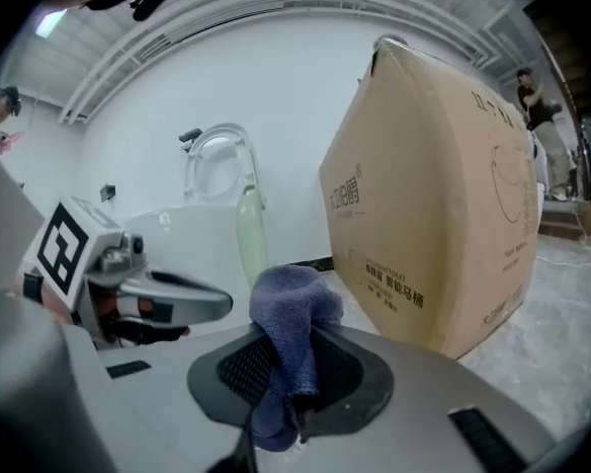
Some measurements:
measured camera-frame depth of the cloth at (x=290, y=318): 2.5 inches
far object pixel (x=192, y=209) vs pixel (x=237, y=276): pixel (x=237, y=276)
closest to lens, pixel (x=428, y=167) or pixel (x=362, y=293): pixel (x=428, y=167)
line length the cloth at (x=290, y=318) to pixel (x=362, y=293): 20.0 inches
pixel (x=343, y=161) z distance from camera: 17.7 inches
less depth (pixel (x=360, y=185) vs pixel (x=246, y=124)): pixel (x=360, y=185)
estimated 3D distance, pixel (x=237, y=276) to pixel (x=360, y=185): 15.1 inches
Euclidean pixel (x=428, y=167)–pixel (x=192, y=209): 14.8 inches
